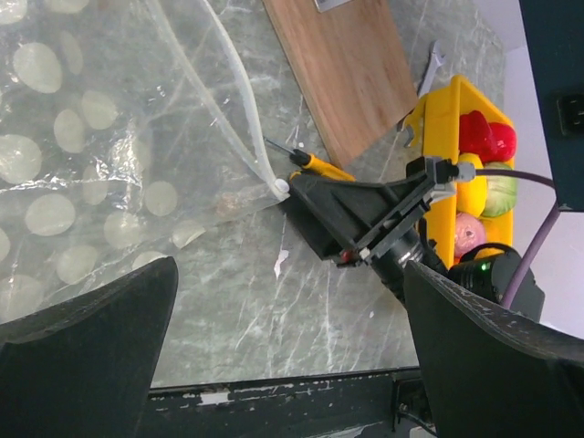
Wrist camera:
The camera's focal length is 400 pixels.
Which is nearest the camera out of point column 460, row 344 and point column 492, row 135?
Answer:
point column 460, row 344
Not the pixel distance, the real one: how far is point column 172, row 64 from point column 151, row 170? (in mm)
Answer:
96
Work out how far point column 298, row 410 is from the camera's viewpoint. (in mm)
Answer:
430
Of point column 297, row 138 and point column 172, row 64, which sits deeper in the scene?
Answer:
point column 297, row 138
What's the length of the vector from point column 298, row 410 to point column 297, row 138? (in mm)
Answer:
301
Find the distance between point column 203, row 414 and point column 460, row 344. (in mm)
Answer:
322
Looking at this photo, what's the depth of point column 151, row 170? (in mm)
Answer:
331
How far from the camera would you say point column 203, row 414 is? (in mm)
Answer:
354
